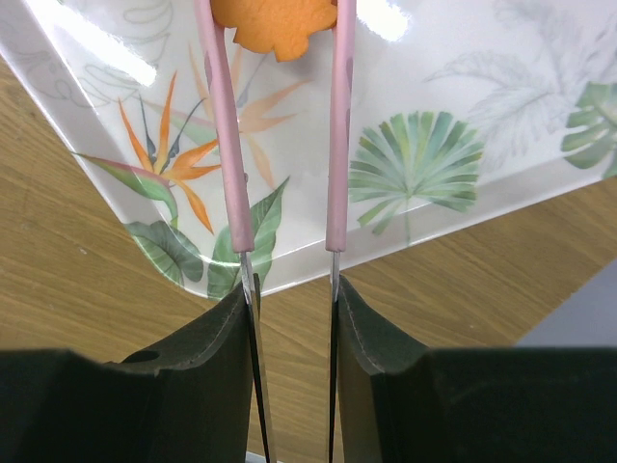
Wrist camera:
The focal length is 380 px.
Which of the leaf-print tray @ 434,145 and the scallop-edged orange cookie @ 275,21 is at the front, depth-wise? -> the scallop-edged orange cookie
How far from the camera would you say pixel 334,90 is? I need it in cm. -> 11.1 centimetres
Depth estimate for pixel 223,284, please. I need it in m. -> 0.211 metres
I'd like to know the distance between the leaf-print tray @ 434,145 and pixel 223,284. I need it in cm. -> 13.4 centimetres
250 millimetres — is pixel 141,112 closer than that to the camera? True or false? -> true
